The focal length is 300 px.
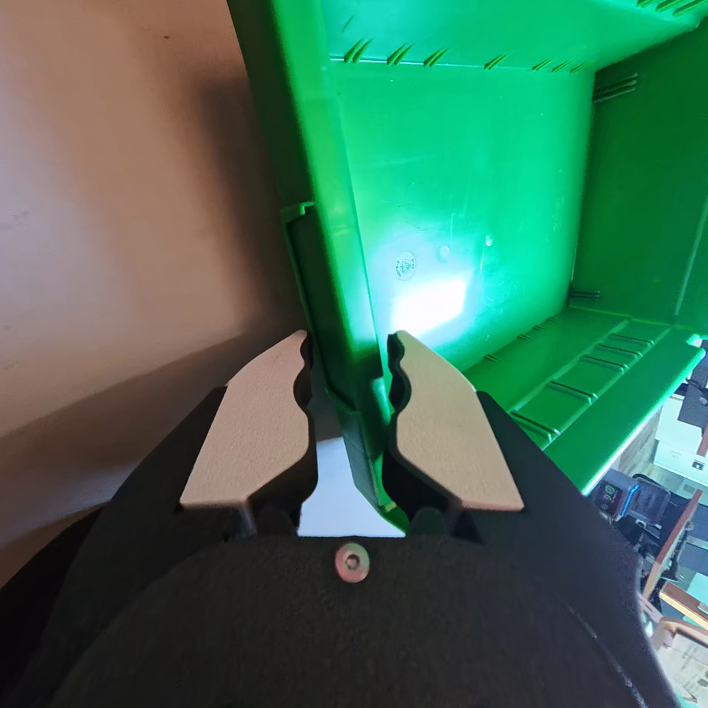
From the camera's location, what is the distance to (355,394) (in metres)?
0.120

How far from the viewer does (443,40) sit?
129mm

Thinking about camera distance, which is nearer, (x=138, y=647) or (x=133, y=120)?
(x=138, y=647)

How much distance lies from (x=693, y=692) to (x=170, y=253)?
1.212 meters

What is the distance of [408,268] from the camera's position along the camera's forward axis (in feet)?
0.562

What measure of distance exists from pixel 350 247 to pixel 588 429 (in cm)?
17.2

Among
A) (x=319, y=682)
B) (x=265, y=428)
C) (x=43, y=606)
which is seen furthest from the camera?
(x=43, y=606)

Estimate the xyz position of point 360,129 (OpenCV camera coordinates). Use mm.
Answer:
(3, -102, 134)

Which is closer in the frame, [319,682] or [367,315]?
[319,682]

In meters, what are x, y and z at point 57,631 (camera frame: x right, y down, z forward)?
(-0.045, 0.042, 0.045)

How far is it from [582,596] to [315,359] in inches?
5.14

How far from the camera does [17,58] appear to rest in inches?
3.26

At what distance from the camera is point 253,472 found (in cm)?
6.8

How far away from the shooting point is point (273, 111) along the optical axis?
3.55 inches

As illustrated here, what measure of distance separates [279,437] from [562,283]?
310mm

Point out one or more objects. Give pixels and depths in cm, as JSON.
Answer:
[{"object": "empty green bin", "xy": [479, 191], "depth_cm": 18.7}]

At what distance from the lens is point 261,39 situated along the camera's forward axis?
0.081 metres

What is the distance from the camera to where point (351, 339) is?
0.365 feet
